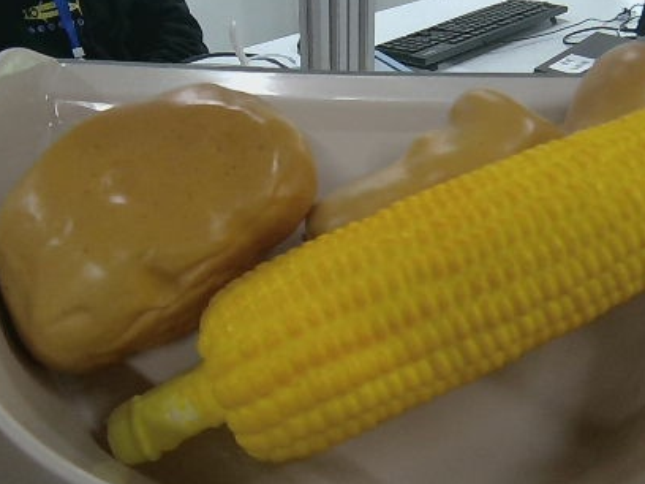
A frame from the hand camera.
Question: When you look at this picture and think about how far things are from the camera, which would you say is nearer, the surface at (318, 329) or the surface at (563, 418)?
Answer: The surface at (318, 329)

Question: When you look at this picture and think about how far things are from the camera, which would you say is nearer, the surface at (171, 149) or the surface at (225, 353)?
Answer: The surface at (225, 353)

Question: When you look at this picture and think about how far things are from the camera, which would you say is nearer, the surface at (2, 105) or the surface at (396, 253)?
Answer: The surface at (396, 253)

Question: What is the distance between the camera and the surface at (522, 113)? [millimeters]
Answer: 207 mm

Question: I need the actual distance from the surface at (2, 105) to the surface at (396, 253), not the on-screen one. [millimeters]
Answer: 133 mm

